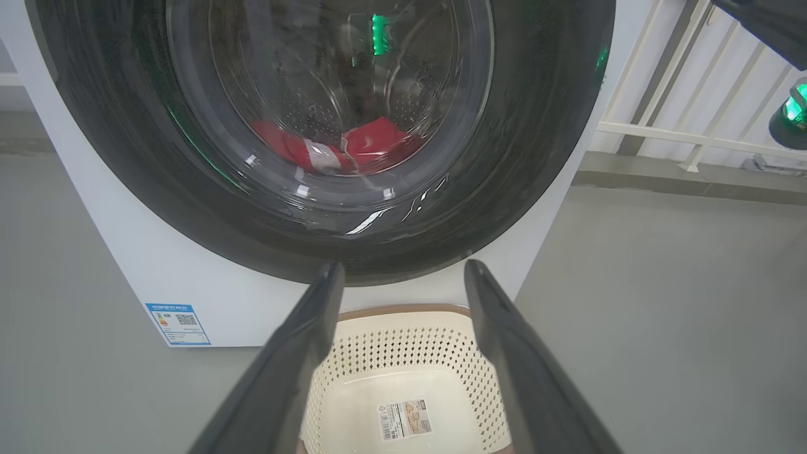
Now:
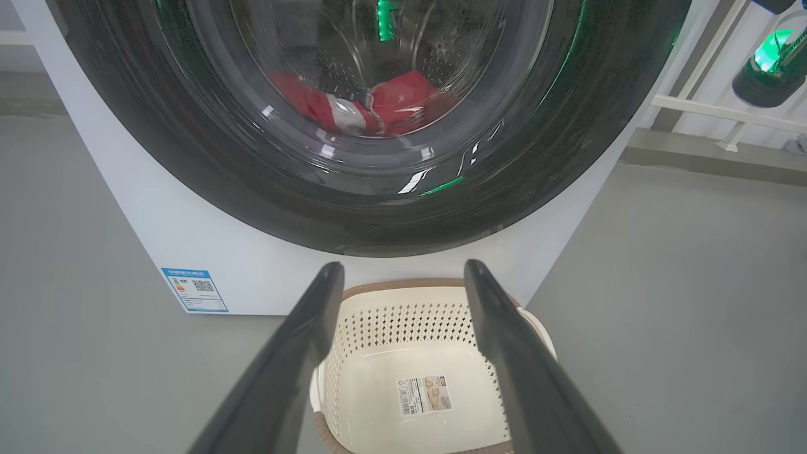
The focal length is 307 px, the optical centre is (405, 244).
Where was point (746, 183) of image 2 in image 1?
[708, 201]
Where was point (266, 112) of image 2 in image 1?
[248, 160]
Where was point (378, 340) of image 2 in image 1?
[359, 367]
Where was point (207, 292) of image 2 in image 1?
[190, 325]
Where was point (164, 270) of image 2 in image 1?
[148, 305]
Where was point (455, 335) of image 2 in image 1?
[434, 359]
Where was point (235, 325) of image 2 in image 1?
[218, 358]
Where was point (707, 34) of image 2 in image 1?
[660, 67]
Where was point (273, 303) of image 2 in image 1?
[255, 334]
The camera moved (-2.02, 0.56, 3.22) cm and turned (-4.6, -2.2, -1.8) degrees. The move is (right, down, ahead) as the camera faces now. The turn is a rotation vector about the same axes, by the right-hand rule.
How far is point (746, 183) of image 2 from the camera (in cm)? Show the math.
In image 1: (708, 201)
Lens distortion: too large to triangulate
Estimated depth ≈ 129.3 cm
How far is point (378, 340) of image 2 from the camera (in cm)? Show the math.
In image 1: (359, 367)
Lens distortion: small
Corrected for the turn = (359, 367) rotated by (4.6, 2.2, 1.8) degrees = (369, 337)
Shift in x = 369 - 378 = -9 px, too small to triangulate
Estimated depth ≈ 53.9 cm
